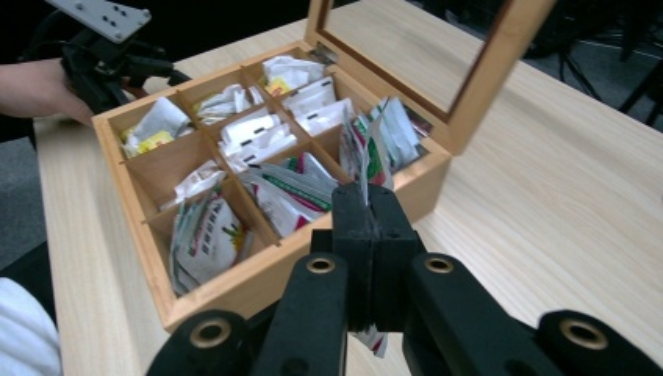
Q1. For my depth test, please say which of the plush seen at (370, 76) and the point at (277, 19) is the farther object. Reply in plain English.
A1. The camera can't see the plush from here.

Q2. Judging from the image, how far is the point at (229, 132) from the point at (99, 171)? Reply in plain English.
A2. That's roughly 0.178 m.

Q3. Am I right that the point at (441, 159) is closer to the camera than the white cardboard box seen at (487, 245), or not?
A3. I can't see the white cardboard box here.

